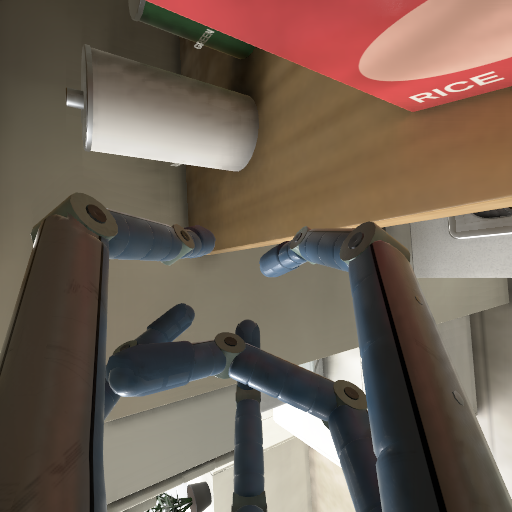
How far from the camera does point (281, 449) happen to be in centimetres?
231.6

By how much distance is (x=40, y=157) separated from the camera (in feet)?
1.398

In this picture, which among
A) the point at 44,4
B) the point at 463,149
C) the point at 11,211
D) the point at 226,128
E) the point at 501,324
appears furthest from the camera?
the point at 501,324

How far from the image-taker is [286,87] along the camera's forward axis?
0.293 metres

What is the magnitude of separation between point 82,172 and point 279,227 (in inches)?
13.32

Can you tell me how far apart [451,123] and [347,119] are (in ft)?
0.262

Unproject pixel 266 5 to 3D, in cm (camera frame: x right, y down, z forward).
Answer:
(0.4, -8.4, 9.9)

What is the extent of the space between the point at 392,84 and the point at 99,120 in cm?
23.5

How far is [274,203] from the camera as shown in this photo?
0.315m

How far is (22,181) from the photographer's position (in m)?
0.413

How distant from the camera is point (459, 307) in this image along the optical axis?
1066 mm

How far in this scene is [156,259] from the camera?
4.19 inches

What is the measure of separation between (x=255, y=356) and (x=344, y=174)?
176mm

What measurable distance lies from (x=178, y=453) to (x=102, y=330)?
0.582 meters

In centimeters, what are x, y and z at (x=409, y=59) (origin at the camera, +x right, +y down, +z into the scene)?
(6.6, -8.4, 12.7)

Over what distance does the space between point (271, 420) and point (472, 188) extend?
9.528ft

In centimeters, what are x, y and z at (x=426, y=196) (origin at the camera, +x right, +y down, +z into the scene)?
(10.5, -3.7, 18.3)

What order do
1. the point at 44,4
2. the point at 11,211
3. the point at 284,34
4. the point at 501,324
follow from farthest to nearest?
the point at 501,324 > the point at 44,4 > the point at 11,211 > the point at 284,34

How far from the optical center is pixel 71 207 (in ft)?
0.223

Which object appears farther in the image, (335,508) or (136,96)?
(335,508)

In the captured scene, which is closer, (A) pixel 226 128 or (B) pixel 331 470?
(A) pixel 226 128

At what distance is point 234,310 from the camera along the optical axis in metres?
0.579

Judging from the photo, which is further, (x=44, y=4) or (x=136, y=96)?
(x=44, y=4)
